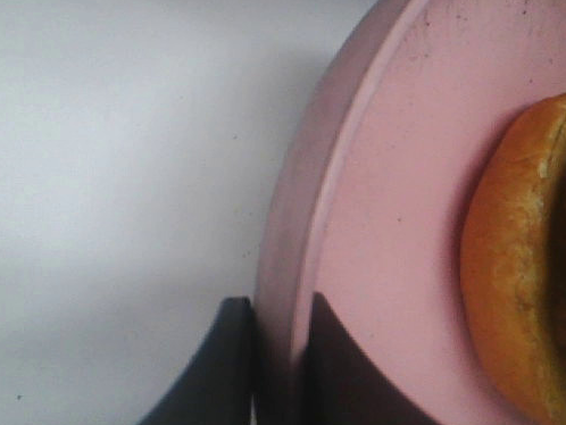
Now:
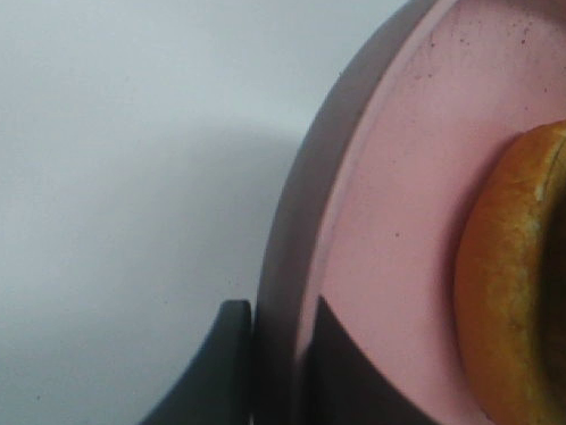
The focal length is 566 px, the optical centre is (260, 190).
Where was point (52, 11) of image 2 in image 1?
out of view
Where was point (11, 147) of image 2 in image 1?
out of view
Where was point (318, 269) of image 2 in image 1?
moved
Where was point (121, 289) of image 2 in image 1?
out of view
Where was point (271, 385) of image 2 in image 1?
on the gripper
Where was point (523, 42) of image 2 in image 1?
moved
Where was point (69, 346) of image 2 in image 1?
out of view
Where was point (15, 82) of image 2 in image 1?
out of view
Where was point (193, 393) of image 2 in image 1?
on the gripper
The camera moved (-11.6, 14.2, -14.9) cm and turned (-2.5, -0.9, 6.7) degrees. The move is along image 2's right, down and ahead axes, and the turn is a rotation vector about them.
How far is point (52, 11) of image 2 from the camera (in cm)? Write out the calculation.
Same point in image 1: out of view, so can't triangulate
Depth by eye ~ 24.5 cm
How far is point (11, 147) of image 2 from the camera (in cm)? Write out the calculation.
Same point in image 1: out of view, so can't triangulate
Depth by eye ~ 23.8 cm
